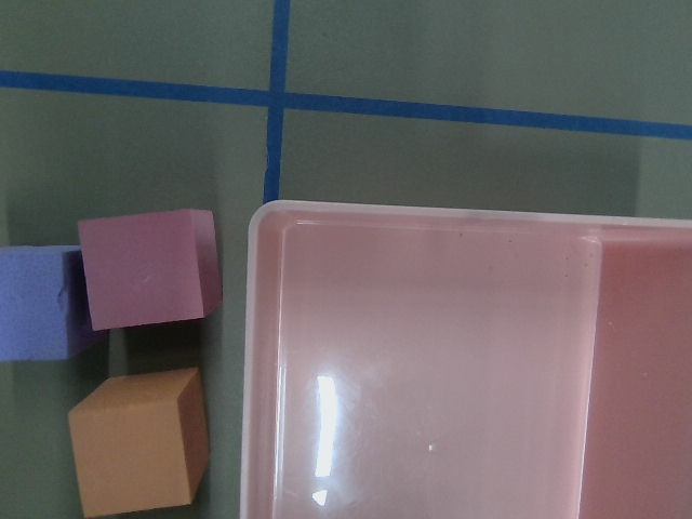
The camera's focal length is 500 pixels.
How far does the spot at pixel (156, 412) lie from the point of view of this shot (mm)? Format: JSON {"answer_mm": 277}
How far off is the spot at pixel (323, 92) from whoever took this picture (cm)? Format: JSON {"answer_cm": 32.5}
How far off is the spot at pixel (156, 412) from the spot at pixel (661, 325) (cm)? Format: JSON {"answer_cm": 29.7}
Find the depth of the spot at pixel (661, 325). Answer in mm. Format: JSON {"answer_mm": 297}
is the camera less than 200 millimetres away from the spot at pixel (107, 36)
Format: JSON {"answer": false}
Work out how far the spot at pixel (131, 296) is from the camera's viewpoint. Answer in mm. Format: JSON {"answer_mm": 269}
